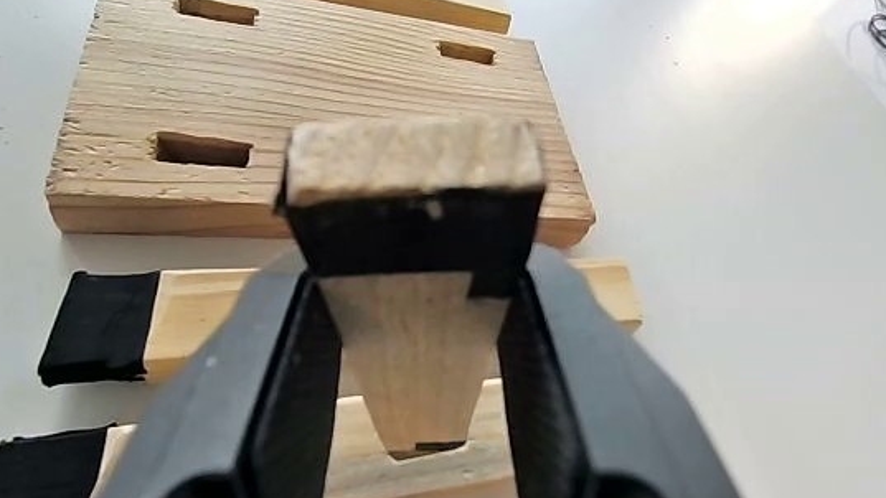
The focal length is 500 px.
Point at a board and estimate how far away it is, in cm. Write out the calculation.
Position in the image: (202, 73)
Opposite edges: (69, 98), (557, 113)
Apparent span = √((557 − 69)² + (113 − 98)²) = 488 px
Real span ≈ 22.0 cm
Distance from the camera = focal length × real span ÷ apparent span = 500 × 22.0 ÷ 488 = 22.5 cm
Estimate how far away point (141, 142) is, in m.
0.191
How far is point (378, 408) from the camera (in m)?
0.114
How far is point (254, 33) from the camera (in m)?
0.234
